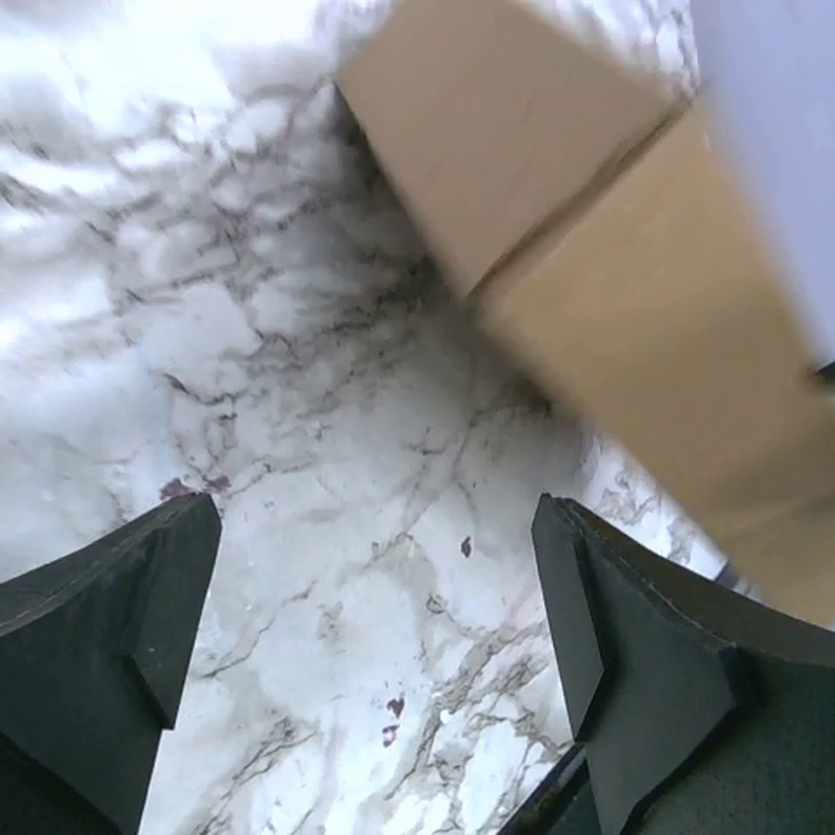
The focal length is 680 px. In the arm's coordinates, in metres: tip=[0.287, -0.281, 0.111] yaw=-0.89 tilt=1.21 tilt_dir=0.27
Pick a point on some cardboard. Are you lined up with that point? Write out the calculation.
Cardboard: pixel (578, 209)
Where the gripper would land if lowered vertically: (161, 518)
Offset right in the image ≈ 0.028 m
Offset up in the image ≈ 0.068 m
Image right, in the arm's axes = (cos(yaw), sin(yaw)) = (cos(-0.89), sin(-0.89)) = (0.629, -0.777)
Image up, in the arm's axes = (-sin(yaw), cos(yaw)) = (0.777, 0.629)
Move = offset right * image right + offset up * image up = 0.028 * (0.629, -0.777) + 0.068 * (0.777, 0.629) = (0.070, 0.021) m
New position = tip + move = (0.287, -0.281) + (0.070, 0.021) = (0.357, -0.260) m
Distance to move = sqrt(0.070^2 + 0.021^2) = 0.073 m
Lined up (within 0.02 m)? 0.073 >= 0.02, so no
